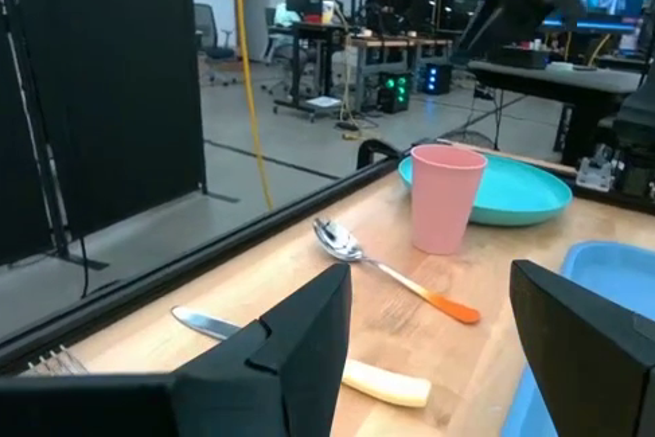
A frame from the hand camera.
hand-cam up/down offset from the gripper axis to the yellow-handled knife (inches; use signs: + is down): 6.5
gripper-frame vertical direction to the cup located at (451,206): down
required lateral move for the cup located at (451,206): right
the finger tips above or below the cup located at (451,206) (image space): below
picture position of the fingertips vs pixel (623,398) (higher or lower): higher
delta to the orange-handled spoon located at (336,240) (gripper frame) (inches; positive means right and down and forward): [-2.5, 5.5, 12.5]
